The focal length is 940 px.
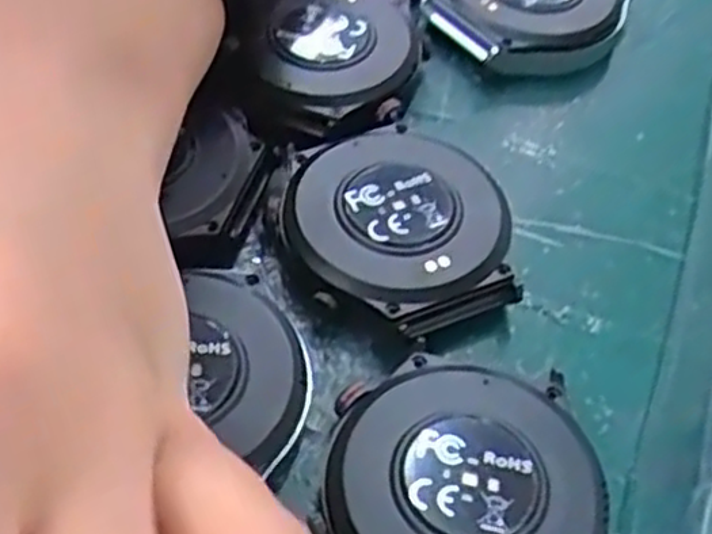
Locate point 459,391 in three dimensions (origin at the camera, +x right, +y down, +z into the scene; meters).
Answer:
(0.017, 0.020, 0.153)

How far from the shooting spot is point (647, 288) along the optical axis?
0.18 m

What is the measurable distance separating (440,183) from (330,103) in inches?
1.32

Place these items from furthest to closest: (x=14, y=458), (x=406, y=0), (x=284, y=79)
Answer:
1. (x=406, y=0)
2. (x=284, y=79)
3. (x=14, y=458)

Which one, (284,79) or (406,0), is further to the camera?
(406,0)

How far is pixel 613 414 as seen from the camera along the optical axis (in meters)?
0.17

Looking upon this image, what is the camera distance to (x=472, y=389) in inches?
6.05

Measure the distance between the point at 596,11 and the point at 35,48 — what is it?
0.14 m

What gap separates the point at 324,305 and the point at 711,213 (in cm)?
7.8

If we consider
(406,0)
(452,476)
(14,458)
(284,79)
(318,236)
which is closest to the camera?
(14,458)

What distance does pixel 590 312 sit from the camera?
0.18 metres

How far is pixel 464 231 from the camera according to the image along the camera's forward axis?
7.03 inches

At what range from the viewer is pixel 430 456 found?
146 mm

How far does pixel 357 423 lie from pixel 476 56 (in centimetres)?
10.4

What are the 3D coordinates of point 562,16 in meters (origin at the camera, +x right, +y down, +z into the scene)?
(0.048, -0.059, 0.223)

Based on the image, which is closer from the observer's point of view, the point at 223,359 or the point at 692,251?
the point at 223,359

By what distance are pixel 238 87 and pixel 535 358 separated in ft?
0.27

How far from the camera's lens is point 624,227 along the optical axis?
194 mm

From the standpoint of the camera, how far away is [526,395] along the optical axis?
0.507ft

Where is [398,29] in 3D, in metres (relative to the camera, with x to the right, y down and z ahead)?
(0.010, -0.055, 0.217)

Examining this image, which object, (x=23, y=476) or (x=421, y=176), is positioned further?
(x=421, y=176)

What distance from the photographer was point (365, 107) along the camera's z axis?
0.665ft

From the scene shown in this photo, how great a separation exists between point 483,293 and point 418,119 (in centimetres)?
4.8
